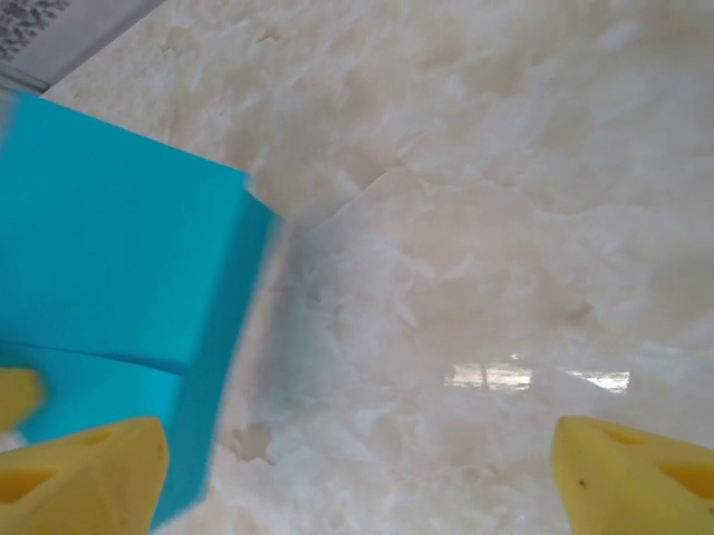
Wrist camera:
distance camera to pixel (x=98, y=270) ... 19.0 centimetres.
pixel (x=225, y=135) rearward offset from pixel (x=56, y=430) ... 18.6 centimetres.
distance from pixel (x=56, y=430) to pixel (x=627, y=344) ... 23.8 centimetres.
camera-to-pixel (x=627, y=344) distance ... 18.3 centimetres.
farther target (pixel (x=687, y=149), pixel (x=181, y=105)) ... Pixel (x=181, y=105).
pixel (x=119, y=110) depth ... 47.8 centimetres.
